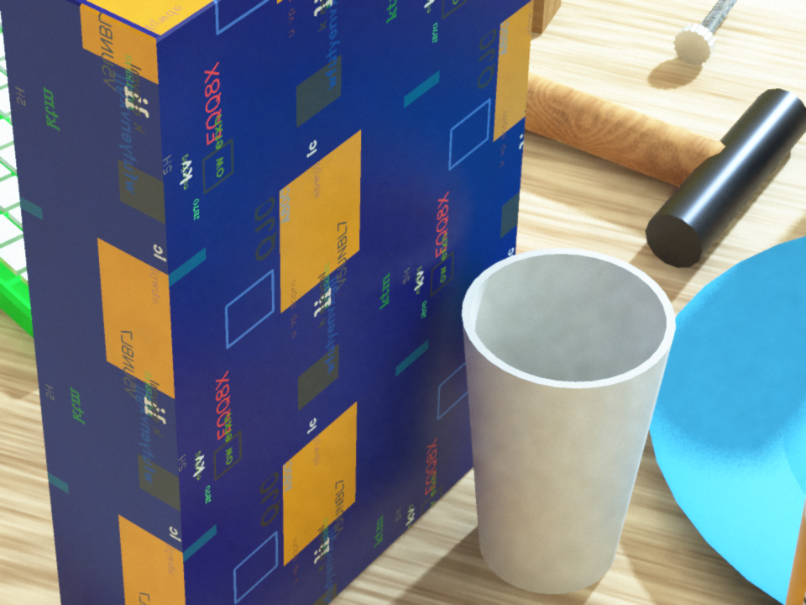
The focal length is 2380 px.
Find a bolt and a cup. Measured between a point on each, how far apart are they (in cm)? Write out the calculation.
Bolt: pixel (700, 36), depth ≈ 111.9 cm
Cup: pixel (557, 430), depth ≈ 80.5 cm
Offset in the image plane ≈ 19.0 cm
Depth offset = 111.9 - 80.5 = 31.4 cm
Total distance = √(offset in the image plane² + depth offset²) = √(19.0² + 31.4²) = 36.7 cm
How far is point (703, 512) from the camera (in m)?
0.88
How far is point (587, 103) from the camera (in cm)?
106.2
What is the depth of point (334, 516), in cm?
83.8
